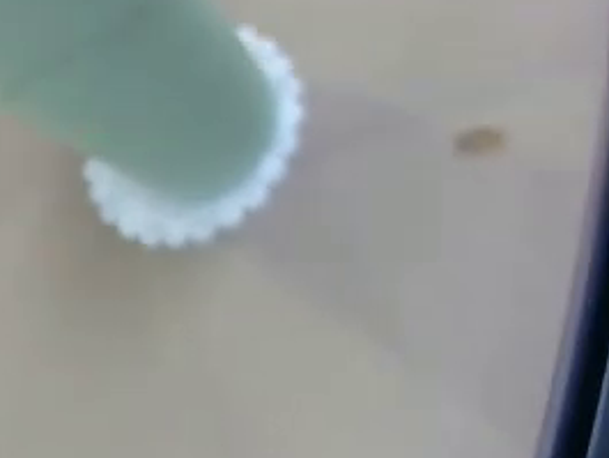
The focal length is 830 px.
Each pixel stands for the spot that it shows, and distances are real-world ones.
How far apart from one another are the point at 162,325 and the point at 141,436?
0.042 m

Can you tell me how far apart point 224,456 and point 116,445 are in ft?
0.151

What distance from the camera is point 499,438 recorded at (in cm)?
25.5

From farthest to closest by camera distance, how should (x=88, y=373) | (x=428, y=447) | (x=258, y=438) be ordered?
1. (x=88, y=373)
2. (x=258, y=438)
3. (x=428, y=447)

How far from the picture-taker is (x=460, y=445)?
10.20 inches

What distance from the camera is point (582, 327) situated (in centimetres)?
24.8

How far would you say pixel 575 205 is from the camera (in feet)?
0.894

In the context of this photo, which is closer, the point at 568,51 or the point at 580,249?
the point at 580,249

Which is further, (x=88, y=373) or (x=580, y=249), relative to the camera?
(x=88, y=373)

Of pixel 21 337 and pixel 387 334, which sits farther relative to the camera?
pixel 21 337

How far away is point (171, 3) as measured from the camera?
24.0 centimetres

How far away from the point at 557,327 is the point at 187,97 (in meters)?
0.139

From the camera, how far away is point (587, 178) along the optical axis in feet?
0.898

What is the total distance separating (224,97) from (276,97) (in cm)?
4.5

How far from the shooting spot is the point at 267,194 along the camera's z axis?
12.45 inches

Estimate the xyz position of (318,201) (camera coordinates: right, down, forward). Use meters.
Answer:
(0.005, -0.010, 0.307)

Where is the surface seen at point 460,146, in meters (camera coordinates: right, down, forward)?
(0.055, -0.030, 0.295)

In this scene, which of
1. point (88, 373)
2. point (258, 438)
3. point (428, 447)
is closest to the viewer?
point (428, 447)

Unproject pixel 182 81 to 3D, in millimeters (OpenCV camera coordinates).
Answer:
(-38, -47, 261)

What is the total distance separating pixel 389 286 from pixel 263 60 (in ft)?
0.361

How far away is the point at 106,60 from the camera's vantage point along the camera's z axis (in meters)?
0.230

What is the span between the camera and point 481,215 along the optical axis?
283mm

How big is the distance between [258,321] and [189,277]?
3.5 centimetres
